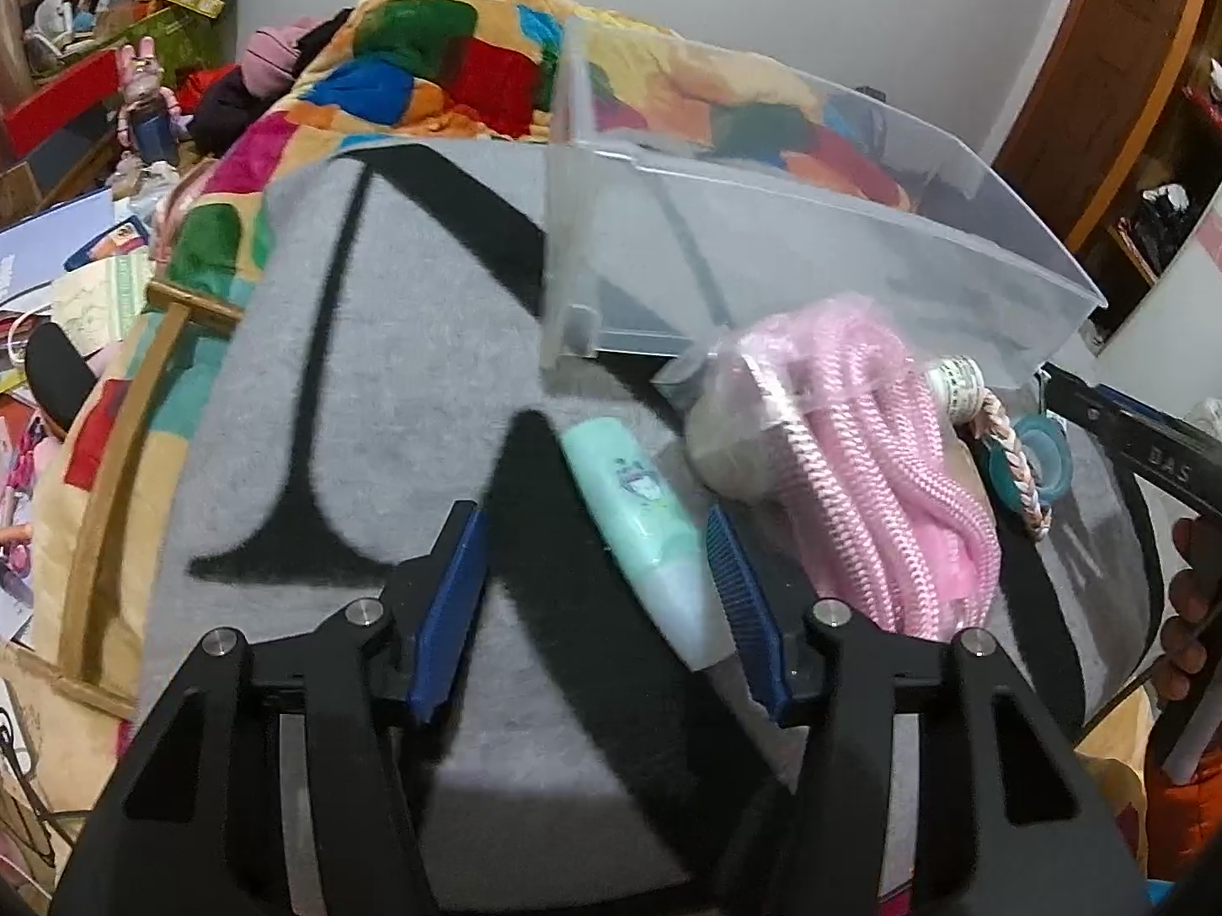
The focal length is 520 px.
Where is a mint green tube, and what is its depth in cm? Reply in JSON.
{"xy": [648, 531], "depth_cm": 11.8}
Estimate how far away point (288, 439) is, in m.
0.128
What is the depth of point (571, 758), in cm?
9.4
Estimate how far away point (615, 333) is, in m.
0.163
